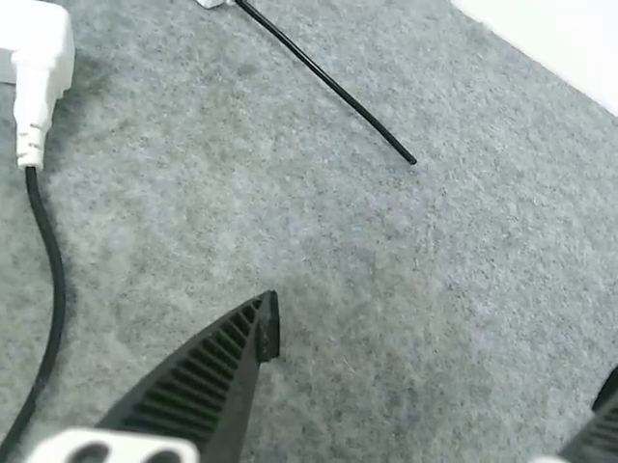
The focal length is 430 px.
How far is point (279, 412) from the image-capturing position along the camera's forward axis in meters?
0.159

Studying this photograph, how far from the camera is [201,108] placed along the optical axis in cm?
20.1

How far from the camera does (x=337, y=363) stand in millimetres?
176

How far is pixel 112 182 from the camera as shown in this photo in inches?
6.69

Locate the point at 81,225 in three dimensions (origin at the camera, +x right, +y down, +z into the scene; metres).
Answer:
(-0.086, -0.003, 0.159)

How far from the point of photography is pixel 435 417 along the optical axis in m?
0.184

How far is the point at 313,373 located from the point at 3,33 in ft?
0.551

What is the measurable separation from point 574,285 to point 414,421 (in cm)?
14.1

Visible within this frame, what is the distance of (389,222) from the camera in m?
0.218

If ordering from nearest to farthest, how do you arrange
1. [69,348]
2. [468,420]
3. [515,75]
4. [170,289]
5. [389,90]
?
[69,348] < [170,289] < [468,420] < [389,90] < [515,75]

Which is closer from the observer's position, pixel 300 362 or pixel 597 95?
pixel 300 362

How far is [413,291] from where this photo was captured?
206mm

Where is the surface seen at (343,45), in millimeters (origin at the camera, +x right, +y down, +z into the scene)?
(16, -113, 262)

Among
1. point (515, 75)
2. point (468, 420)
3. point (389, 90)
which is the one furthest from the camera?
point (515, 75)

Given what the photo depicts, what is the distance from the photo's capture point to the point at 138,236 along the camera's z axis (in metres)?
0.165

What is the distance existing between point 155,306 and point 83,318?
0.075 feet

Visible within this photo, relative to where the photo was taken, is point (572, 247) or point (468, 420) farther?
point (572, 247)

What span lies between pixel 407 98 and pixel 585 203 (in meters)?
0.143

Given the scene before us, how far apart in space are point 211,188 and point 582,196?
25.1 cm

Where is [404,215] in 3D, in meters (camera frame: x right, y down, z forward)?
(0.045, -0.009, 0.224)

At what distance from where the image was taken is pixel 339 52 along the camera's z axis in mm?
258

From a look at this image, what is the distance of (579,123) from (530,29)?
8.4 cm
